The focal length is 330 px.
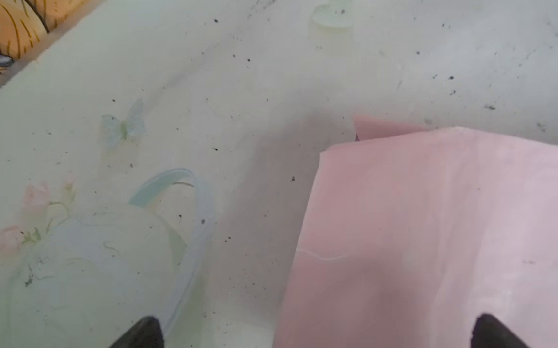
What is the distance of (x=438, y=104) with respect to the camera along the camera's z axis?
20.7 centimetres

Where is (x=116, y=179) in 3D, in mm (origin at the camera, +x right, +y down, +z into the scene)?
(-129, 3, 284)

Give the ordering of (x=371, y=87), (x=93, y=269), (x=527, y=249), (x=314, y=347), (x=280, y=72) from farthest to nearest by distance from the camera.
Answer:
(x=93, y=269) → (x=280, y=72) → (x=371, y=87) → (x=314, y=347) → (x=527, y=249)

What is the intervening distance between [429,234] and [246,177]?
0.15 meters

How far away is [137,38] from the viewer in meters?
0.31

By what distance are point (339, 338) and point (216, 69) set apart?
0.21 meters

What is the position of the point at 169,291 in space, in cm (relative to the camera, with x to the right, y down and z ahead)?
(-7.5, 7.6, 24.8)

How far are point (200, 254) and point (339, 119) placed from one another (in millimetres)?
133

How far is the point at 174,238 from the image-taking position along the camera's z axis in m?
0.26

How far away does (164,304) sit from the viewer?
0.812 feet

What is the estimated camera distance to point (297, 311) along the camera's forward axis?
5.36 inches

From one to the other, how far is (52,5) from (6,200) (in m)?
0.19

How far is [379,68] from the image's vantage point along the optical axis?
0.740 ft

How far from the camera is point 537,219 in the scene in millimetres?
111

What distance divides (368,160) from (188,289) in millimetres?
167

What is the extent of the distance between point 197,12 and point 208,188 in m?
0.15

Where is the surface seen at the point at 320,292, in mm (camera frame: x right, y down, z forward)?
(17, 44, 134)

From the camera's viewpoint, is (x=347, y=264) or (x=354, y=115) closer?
(x=347, y=264)

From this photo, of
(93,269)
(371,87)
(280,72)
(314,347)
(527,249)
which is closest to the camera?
(527,249)

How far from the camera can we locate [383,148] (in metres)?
0.14

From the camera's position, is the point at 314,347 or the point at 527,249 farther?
the point at 314,347

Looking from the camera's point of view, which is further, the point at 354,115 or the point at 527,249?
the point at 354,115

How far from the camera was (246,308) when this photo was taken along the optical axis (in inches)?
8.92
